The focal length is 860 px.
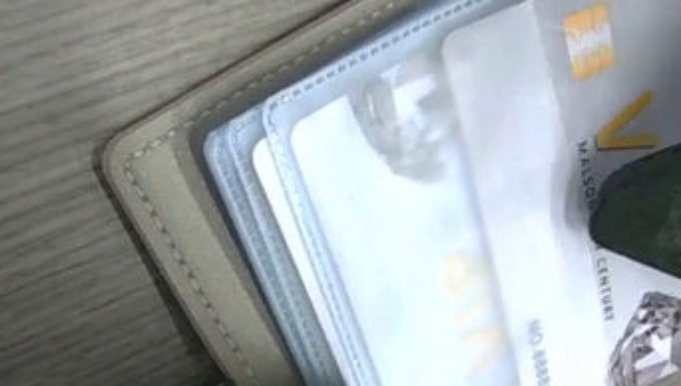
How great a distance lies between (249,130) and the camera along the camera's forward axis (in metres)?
0.14

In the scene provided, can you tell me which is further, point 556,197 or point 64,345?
point 556,197

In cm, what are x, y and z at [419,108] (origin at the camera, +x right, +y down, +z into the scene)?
(1.3, -1.4, 15.0)

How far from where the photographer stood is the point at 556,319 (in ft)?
0.56

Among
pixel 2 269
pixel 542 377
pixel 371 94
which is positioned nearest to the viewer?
pixel 2 269

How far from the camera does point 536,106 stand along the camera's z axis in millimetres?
158

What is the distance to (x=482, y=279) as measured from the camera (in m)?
0.16

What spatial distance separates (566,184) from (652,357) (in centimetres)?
4.6

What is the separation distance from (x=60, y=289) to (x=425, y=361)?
0.07m

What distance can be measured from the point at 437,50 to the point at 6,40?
7.0cm

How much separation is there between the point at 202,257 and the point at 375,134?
0.117 ft

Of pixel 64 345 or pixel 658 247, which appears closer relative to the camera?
pixel 64 345

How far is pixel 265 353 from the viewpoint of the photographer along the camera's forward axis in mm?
150

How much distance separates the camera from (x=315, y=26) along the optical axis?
14.4cm

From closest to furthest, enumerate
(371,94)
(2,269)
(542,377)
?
(2,269)
(371,94)
(542,377)

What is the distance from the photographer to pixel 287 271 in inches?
5.76

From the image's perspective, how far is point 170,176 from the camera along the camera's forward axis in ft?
0.45

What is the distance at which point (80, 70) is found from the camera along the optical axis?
0.13 meters

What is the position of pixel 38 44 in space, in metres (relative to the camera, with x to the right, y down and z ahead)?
(-0.043, -0.021, 0.122)

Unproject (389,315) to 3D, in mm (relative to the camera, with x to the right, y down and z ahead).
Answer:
(9, 22, 154)

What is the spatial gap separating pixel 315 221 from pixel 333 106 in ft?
0.06
